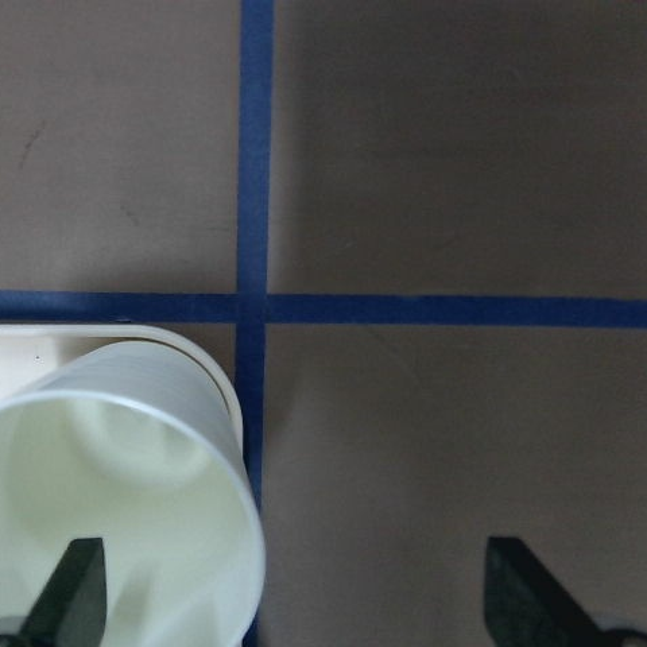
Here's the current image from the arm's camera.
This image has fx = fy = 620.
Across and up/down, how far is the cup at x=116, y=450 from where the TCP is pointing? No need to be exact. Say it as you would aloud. left six centimetres, up one centimetre
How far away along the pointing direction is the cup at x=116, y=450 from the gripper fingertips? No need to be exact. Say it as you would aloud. five centimetres
